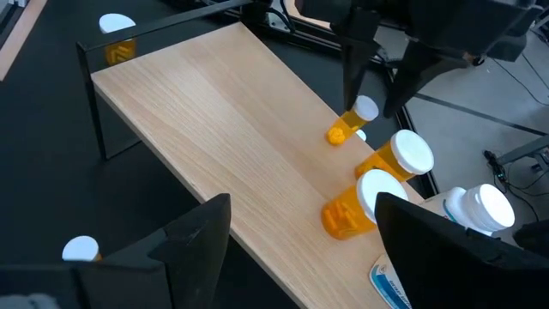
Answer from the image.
Ignoring left-right and up-down, how far ahead of the fingers along the tool axis is the small orange bottle located at (347, 215), in cm? Digits only.
10.1

Is the white cap located at (413, 153) positioned less than 44 centimetres from the arm's fingertips? Yes or no?
Yes

Q: in the tool frame, how should the end effector translate to align with the small orange bottle located at (347, 215), in cm?
right 4.9, then down 7.0

